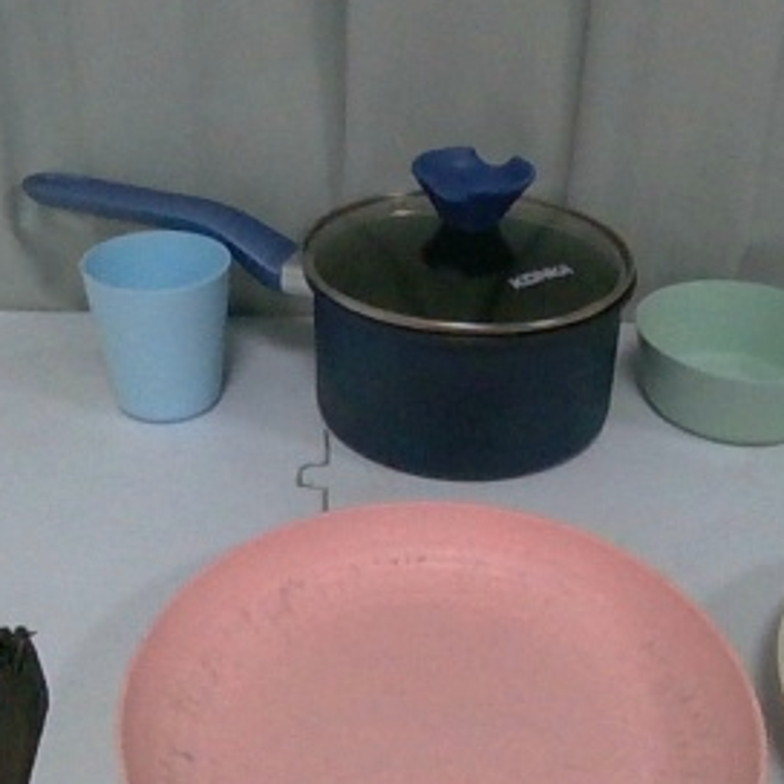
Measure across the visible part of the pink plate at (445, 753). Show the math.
Real span: about 21.9 cm
Edge pixels: (122, 752), (765, 752)
Apparent span = 765 - 122 = 643 px
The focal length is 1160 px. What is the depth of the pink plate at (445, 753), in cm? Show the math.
Depth = focal length * real span / apparent span = 1160 * 21.9 / 643 = 39.5 cm
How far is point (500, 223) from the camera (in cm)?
60.0
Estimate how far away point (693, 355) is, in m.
0.673
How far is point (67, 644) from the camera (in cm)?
47.1
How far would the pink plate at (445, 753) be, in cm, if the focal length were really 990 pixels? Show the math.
Depth = focal length * real span / apparent span = 990 * 21.9 / 643 = 33.7 cm
